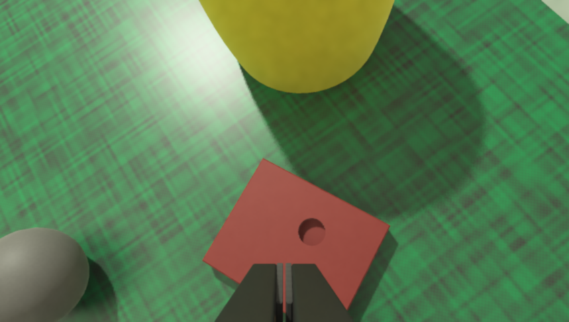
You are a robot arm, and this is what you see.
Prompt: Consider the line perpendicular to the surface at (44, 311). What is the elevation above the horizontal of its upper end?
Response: Roughly 26 degrees

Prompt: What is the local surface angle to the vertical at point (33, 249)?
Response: Roughly 42 degrees

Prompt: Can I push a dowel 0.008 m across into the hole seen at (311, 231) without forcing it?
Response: Yes

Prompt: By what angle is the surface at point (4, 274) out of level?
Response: Roughly 11 degrees

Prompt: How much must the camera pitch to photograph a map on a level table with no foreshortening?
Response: Roughly 17 degrees

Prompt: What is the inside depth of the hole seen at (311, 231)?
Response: Roughly 0.004 m

